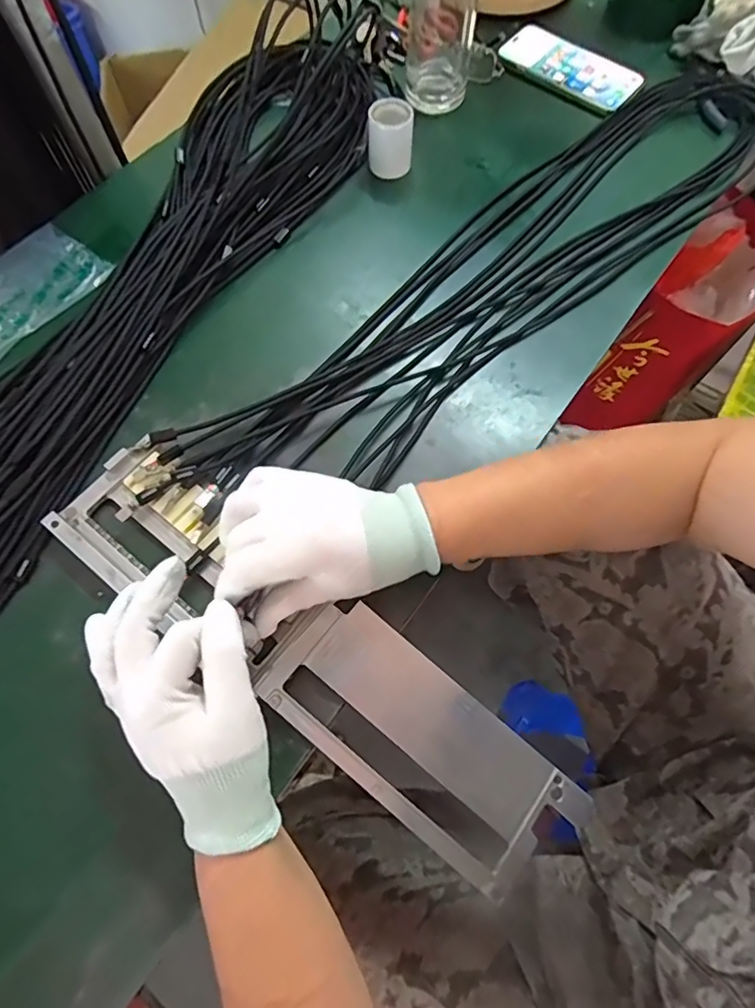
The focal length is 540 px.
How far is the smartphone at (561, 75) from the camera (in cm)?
59.3
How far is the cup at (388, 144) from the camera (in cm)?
53.4
